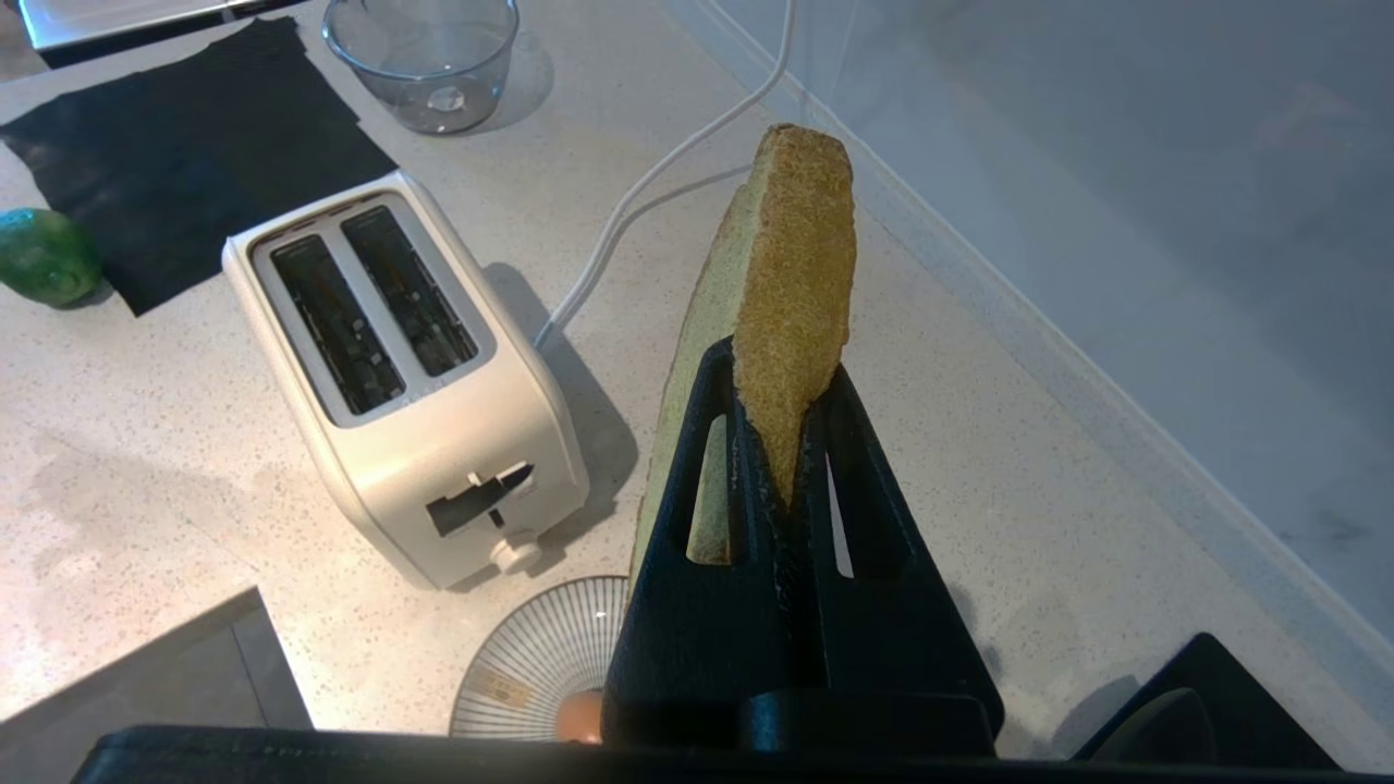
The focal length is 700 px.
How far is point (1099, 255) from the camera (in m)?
0.514
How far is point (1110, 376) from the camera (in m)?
0.556
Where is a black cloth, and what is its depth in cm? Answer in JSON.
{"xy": [200, 145], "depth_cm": 66.5}
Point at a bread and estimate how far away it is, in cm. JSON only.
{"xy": [771, 292], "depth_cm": 11.2}
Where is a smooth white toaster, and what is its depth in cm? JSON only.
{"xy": [423, 395], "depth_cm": 37.4}
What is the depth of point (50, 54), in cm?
148.8
